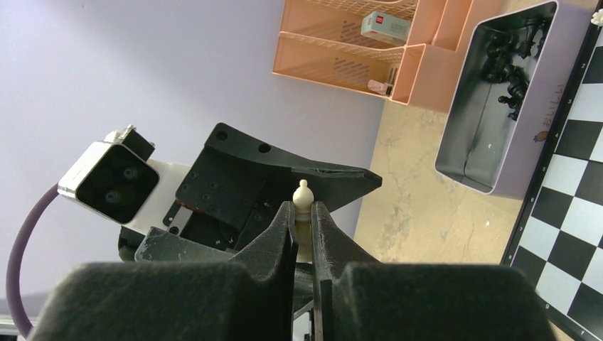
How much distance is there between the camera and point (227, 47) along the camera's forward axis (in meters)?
0.691

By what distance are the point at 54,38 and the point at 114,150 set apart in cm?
68.0

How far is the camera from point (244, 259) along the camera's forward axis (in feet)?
0.262

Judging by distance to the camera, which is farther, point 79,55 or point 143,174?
point 79,55

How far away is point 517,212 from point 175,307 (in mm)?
390

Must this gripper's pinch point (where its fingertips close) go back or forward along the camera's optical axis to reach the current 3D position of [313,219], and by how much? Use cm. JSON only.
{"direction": "back", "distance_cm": 3.1}

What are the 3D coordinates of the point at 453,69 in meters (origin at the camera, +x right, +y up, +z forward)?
(0.202, 0.147, 0.425)

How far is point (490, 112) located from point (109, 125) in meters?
0.756

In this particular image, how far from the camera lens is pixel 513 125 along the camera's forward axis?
1.167 feet

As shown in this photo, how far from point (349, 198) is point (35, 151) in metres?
0.826

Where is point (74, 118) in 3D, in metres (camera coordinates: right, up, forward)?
(-0.526, 0.129, 0.689)

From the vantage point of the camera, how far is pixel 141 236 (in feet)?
0.806

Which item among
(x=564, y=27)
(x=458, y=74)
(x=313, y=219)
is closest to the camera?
(x=313, y=219)

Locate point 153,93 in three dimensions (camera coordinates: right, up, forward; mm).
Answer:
(-350, 187, 696)

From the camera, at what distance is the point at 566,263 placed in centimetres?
26.1

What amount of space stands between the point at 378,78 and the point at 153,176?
61.1cm

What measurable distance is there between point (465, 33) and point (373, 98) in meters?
0.349

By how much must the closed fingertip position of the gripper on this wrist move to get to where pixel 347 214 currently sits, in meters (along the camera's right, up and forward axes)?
(0.107, -0.086, 0.663)

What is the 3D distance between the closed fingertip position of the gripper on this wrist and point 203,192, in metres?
0.093

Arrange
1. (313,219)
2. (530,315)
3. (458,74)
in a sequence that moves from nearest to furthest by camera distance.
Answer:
1. (530,315)
2. (313,219)
3. (458,74)

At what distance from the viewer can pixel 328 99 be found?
0.743 m

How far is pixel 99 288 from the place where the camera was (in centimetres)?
3.2

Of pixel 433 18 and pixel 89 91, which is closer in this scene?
pixel 433 18

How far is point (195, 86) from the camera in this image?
2.305 ft

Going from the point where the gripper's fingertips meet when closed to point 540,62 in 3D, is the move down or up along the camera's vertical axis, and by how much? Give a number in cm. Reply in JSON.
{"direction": "up", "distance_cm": 11.9}

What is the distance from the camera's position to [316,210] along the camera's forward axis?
0.127 meters

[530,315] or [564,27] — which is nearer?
[530,315]
